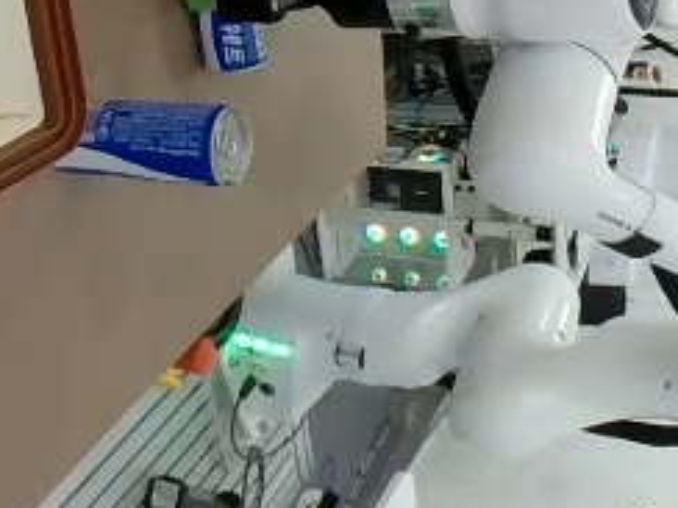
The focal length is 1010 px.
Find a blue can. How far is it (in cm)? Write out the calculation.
Pixel: (154, 142)
Edge pixels: (153, 179), (160, 105)
Span in the image = sqrt((160 - 153)**2 + (179 - 105)**2) = 74 px
Actual span ~ 4.8 cm
Distance = focal length * actual span / span in the image = 1010 * 4.8 / 74 = 65.5 cm
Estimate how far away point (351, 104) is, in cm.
111.2
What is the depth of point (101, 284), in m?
0.740
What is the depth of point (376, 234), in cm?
336.5
